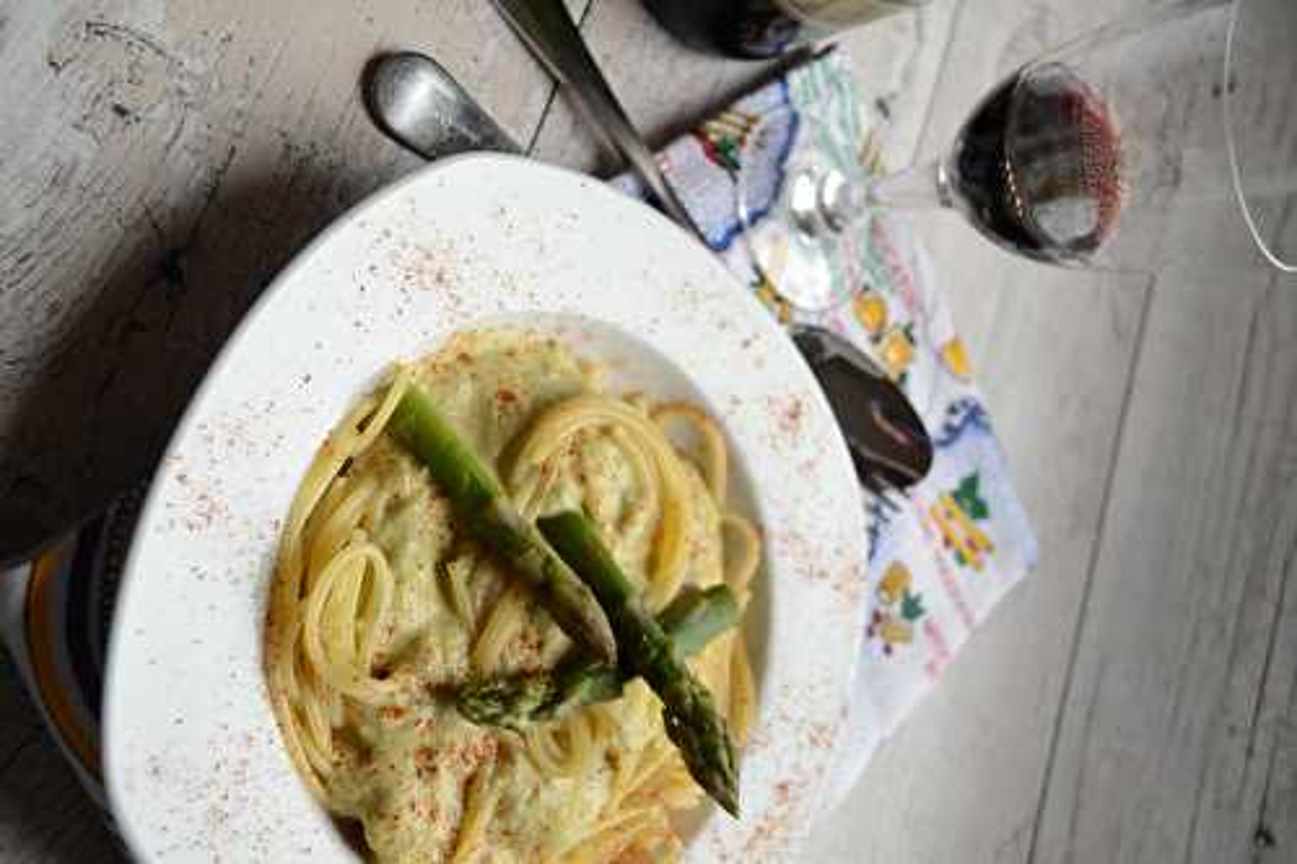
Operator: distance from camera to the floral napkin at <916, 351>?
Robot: 91.8 centimeters.
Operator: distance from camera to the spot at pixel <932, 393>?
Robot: 92.1 centimeters.
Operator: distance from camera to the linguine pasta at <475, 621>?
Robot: 71.6 centimeters.
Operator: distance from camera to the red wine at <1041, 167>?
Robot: 78.1 centimeters.
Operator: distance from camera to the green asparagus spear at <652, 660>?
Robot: 71.9 centimeters.
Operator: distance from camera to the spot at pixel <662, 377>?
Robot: 76.4 centimeters.
